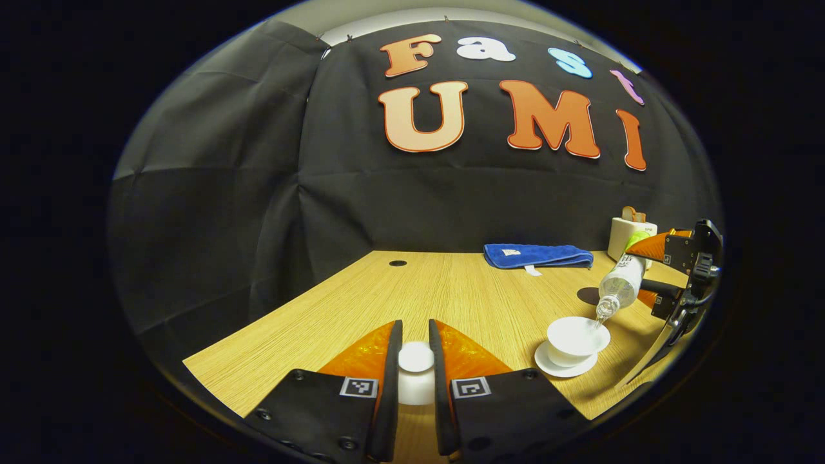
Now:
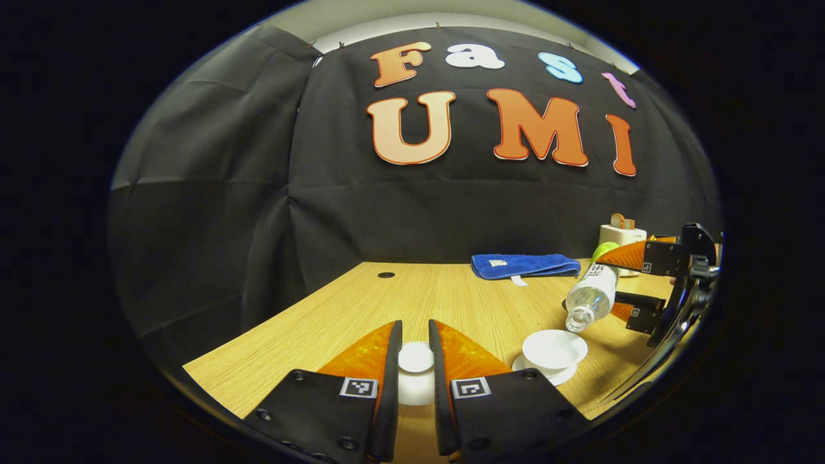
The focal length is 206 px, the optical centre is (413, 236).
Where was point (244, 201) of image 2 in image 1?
[253, 188]
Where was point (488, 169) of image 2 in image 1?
[502, 158]
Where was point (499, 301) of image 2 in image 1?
[515, 290]
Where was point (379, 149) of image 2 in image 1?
[392, 136]
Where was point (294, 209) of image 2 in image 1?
[304, 197]
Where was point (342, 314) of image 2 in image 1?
[354, 302]
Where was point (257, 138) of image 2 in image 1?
[266, 126]
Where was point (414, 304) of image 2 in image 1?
[428, 292]
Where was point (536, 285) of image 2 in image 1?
[550, 275]
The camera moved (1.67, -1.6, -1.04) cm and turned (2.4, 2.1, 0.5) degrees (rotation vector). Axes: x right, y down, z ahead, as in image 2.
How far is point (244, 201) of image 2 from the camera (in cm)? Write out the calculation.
In image 1: (253, 188)
Lens distortion: too large to triangulate
Estimated depth ~ 43.9 cm
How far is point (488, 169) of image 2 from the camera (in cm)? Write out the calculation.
In image 1: (502, 158)
Lens distortion: too large to triangulate
Estimated depth ~ 61.5 cm
